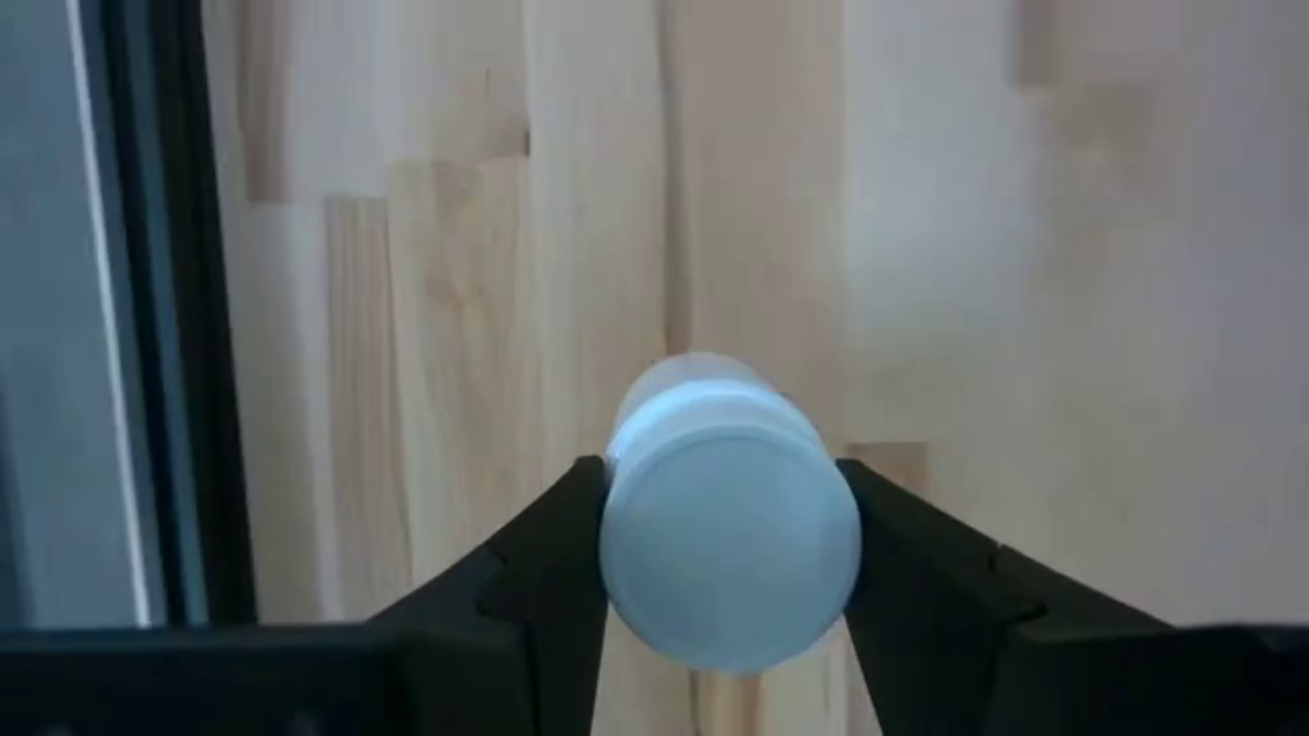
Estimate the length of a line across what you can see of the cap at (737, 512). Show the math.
True span ≈ 3.4 cm
Edges: (605, 505), (857, 520)
Span in the image = sqrt((857 - 605)^2 + (520 - 505)^2) = 252 px
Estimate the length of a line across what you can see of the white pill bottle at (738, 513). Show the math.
True span ≈ 3.4 cm
Edges: (606, 503), (859, 523)
Span in the image = sqrt((859 - 606)^2 + (523 - 503)^2) = 254 px
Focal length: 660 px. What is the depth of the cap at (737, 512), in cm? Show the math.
Depth = focal length * true span / span in the image = 660 * 3.4 / 252 = 8.9 cm
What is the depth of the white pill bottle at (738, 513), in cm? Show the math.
Depth = focal length * true span / span in the image = 660 * 3.4 / 254 = 8.8 cm
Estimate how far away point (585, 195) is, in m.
0.19
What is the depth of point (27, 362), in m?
0.22
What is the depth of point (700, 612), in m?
0.09
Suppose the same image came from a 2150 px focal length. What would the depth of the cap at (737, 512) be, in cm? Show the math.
Depth = focal length * true span / span in the image = 2150 * 3.4 / 252 = 29.0 cm
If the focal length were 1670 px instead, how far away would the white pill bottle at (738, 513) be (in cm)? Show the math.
Depth = focal length * true span / span in the image = 1670 * 3.4 / 254 = 22.4 cm
